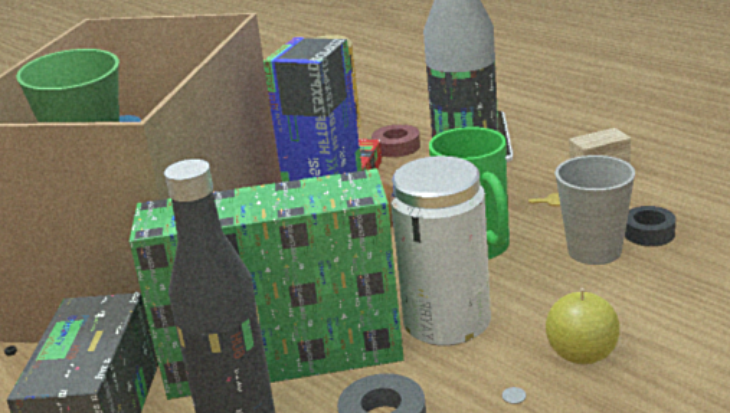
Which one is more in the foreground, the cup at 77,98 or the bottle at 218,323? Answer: the bottle
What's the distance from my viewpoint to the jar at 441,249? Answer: around 78.5 centimeters
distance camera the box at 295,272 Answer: around 77.2 centimeters
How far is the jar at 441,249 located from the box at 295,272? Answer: around 12.0 centimeters
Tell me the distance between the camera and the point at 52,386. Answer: around 71.8 centimeters
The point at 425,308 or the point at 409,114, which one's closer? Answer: the point at 425,308
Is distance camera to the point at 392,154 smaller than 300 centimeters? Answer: yes
